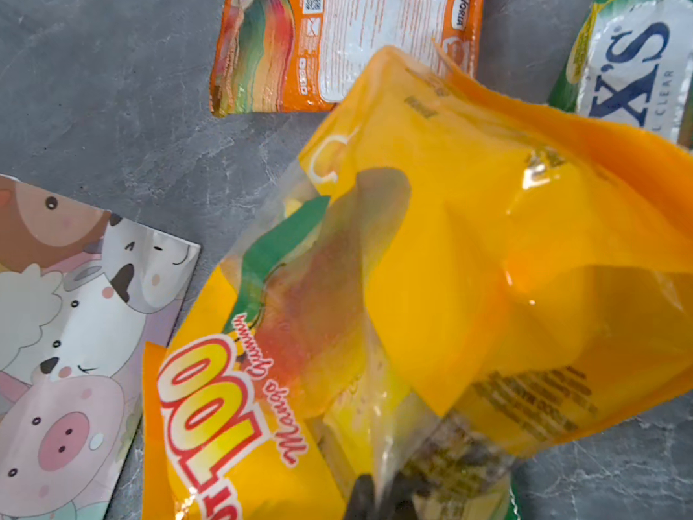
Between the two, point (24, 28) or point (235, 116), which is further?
point (24, 28)

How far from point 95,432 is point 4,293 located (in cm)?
8.9

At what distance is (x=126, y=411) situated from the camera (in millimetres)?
249

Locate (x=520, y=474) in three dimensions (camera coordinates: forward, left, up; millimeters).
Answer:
(160, -65, -75)

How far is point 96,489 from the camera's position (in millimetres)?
250

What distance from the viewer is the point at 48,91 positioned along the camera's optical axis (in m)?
0.400

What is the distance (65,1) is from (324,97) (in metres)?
0.349

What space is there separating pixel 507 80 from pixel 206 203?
0.595ft

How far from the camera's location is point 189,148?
292mm

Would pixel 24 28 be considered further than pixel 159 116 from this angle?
Yes

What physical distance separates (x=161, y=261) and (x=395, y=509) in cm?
19.9

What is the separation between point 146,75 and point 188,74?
0.046m

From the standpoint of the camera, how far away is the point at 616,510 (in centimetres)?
14.4

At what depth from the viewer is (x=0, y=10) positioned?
49.0 cm

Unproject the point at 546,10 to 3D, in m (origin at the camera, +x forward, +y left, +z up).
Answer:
(0.192, -0.091, 0.106)

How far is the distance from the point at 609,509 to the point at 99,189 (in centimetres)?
34.8

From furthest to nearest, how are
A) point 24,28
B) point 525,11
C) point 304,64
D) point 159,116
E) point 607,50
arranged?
1. point 24,28
2. point 159,116
3. point 304,64
4. point 525,11
5. point 607,50

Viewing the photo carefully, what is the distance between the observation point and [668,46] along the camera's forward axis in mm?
135

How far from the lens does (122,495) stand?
0.255 m

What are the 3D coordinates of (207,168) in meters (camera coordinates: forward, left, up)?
(0.280, 0.084, 0.053)

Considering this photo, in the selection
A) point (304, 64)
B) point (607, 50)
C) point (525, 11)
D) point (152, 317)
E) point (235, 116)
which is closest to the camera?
point (607, 50)

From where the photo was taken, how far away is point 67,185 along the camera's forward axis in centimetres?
35.1

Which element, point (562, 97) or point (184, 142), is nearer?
point (562, 97)
